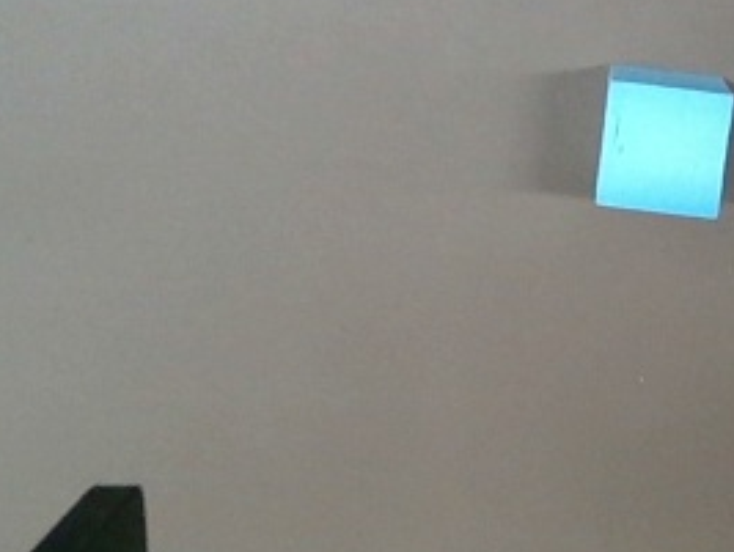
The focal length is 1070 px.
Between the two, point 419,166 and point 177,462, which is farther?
point 177,462

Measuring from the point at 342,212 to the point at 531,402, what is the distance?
0.15 meters

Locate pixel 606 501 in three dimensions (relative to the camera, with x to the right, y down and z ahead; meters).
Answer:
(0.137, 0.128, 0.610)

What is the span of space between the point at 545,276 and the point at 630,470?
0.407 ft

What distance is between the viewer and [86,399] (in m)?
0.66

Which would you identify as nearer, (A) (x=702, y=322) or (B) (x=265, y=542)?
(A) (x=702, y=322)

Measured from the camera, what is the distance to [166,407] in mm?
648

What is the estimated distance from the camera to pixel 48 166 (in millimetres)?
618

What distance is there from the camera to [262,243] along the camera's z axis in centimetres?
60.6

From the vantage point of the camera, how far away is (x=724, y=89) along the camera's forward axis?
0.49 meters

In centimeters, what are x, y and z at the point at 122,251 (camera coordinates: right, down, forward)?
(-13.4, -1.5, 62.4)

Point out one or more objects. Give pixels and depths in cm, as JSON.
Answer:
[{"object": "blue cube", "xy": [669, 144], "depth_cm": 48.2}]

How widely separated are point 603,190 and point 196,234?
0.772ft

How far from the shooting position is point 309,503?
2.127ft

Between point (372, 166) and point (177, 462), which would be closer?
point (372, 166)

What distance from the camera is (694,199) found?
0.49 metres

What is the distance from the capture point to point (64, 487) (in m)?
0.68

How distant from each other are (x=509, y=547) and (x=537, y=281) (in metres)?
0.16
